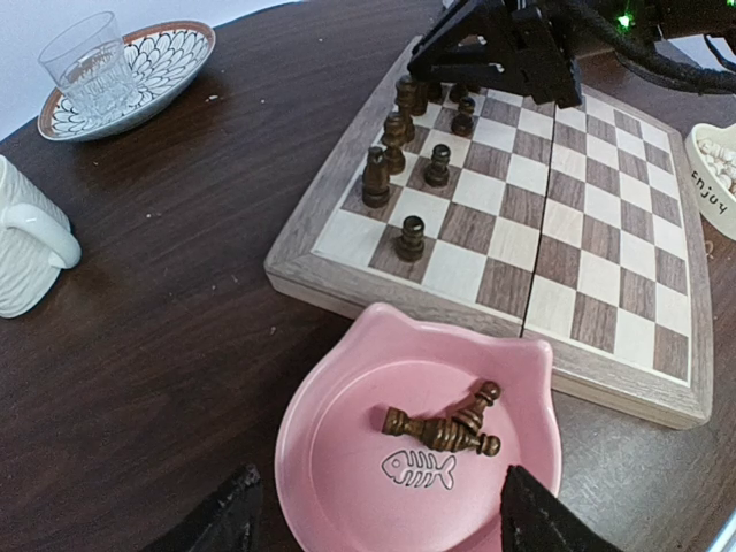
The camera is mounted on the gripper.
the pink bowl near [334, 461] depth from viewpoint (cm):
17
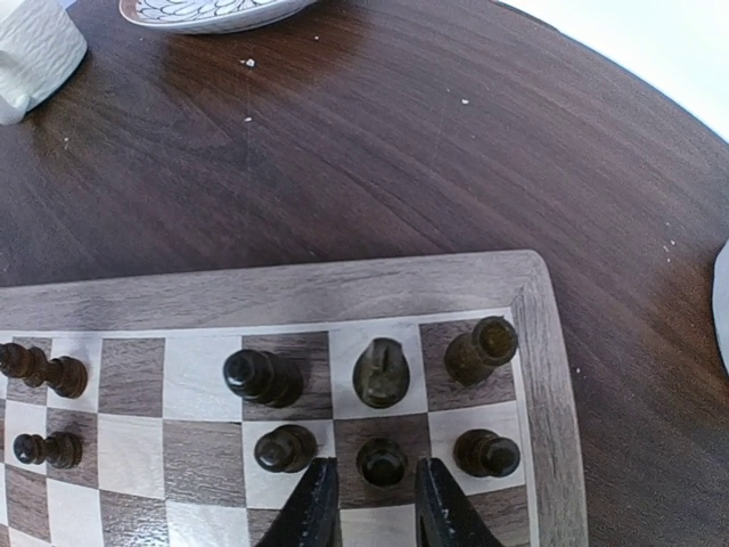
the board near [285, 291] depth from viewpoint (cm):
13
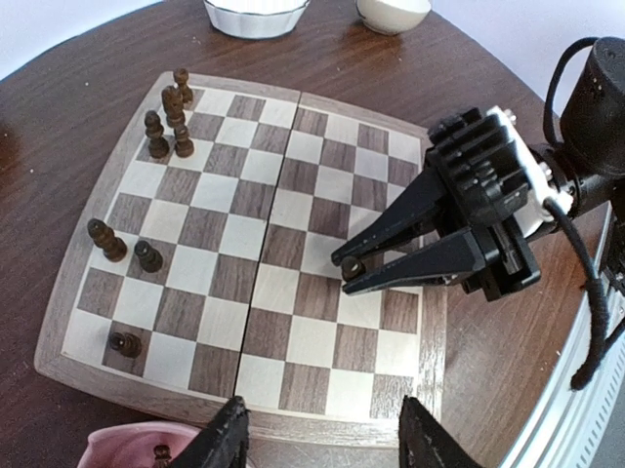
the board near [293, 211] depth from viewpoint (cm):
24
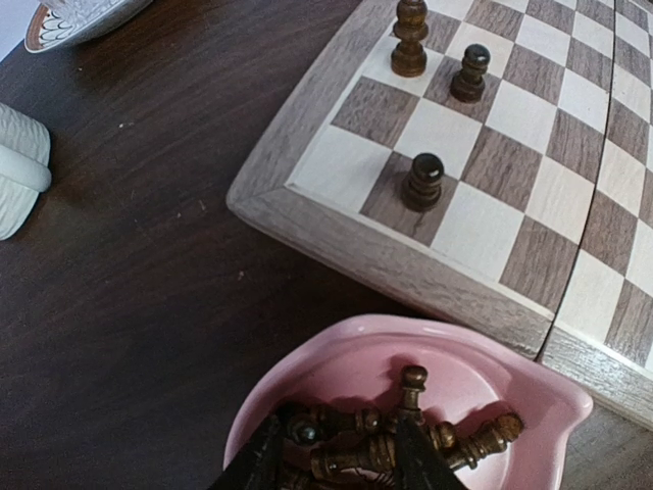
the pink bowl near [531, 379] depth from viewpoint (cm):
9
